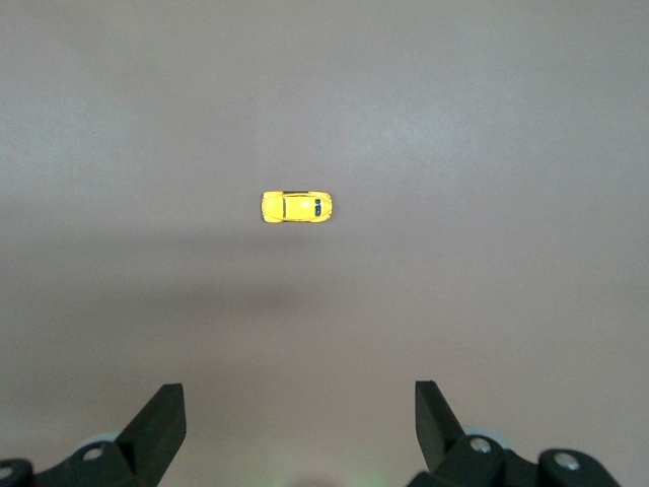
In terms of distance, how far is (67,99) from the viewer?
1.921ft

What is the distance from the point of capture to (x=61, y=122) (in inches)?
23.27

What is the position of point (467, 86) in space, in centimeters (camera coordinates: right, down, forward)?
(20.6, -23.1, 57.0)

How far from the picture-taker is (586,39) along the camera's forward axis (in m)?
0.555

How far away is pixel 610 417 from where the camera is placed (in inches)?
25.71

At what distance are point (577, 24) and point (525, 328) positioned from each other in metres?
0.455

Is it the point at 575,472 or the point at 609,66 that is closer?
the point at 575,472

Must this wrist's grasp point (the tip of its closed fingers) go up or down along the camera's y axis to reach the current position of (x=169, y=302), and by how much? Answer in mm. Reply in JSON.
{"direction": "down", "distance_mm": 34}

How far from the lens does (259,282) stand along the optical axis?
0.628m

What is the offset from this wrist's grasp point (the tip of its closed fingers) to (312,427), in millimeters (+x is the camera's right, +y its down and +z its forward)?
(-14, 253, 506)

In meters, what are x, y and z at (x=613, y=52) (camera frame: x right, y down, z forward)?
(0.409, -0.276, 0.556)

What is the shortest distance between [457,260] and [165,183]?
46.9 centimetres

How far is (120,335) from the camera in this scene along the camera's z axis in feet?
2.123

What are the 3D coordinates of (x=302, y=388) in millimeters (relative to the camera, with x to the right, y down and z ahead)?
(-41, 240, 657)

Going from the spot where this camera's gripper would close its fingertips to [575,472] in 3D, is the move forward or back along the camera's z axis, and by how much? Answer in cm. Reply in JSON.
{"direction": "back", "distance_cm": 7.2}

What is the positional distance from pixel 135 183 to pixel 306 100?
0.293 m

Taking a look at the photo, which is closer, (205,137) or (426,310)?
(205,137)

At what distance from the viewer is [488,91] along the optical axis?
1.871 feet

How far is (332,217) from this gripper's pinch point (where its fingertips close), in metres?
0.457

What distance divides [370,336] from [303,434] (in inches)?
8.36

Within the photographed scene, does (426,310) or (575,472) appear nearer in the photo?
(575,472)

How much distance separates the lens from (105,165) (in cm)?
60.1

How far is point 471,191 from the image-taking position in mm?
596

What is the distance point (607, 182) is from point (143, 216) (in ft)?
2.345

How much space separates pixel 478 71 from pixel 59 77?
0.619 m
